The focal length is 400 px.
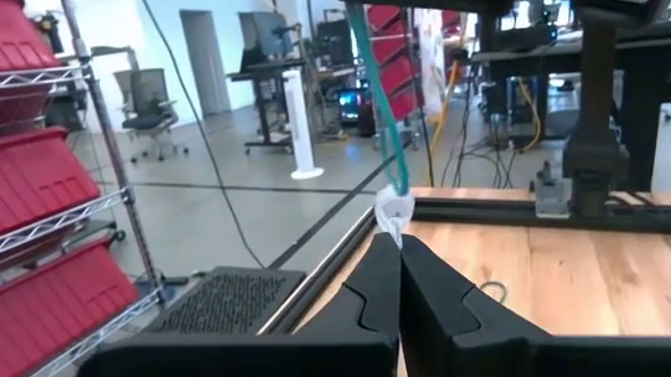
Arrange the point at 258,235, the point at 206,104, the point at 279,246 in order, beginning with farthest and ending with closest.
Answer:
the point at 206,104 → the point at 258,235 → the point at 279,246

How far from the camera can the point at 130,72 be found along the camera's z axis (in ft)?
16.058

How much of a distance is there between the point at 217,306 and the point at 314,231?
166.8 cm

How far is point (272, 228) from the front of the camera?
8.670 feet

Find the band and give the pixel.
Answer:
(377, 96)

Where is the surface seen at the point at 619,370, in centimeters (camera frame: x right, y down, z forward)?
(2.5, 1.6, 3.4)

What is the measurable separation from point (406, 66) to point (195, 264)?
2.576 metres

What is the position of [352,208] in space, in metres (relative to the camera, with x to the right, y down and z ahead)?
(0.125, 0.141, 2.777)

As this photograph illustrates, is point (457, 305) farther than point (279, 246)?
No

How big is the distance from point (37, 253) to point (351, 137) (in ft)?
12.778

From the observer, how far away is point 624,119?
0.847m

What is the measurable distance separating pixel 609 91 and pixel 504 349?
0.631 metres

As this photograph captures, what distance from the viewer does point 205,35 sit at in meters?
5.236

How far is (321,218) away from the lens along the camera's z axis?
267.7cm

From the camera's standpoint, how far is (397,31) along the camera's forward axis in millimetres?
3659

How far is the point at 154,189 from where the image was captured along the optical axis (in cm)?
388.3

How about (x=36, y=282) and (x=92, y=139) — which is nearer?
(x=36, y=282)

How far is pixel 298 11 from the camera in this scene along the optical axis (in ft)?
16.048
